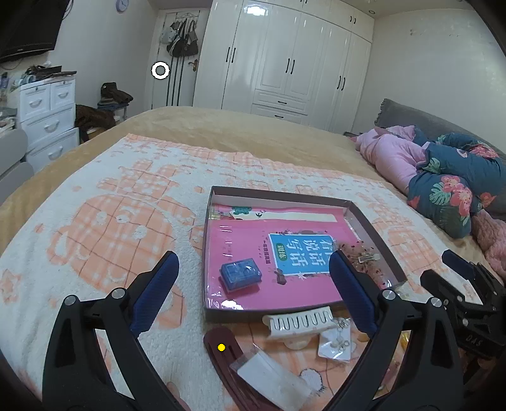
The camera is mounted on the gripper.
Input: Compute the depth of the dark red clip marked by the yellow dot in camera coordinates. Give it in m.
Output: That's 0.139 m.
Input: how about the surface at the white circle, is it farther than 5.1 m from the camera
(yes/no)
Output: No
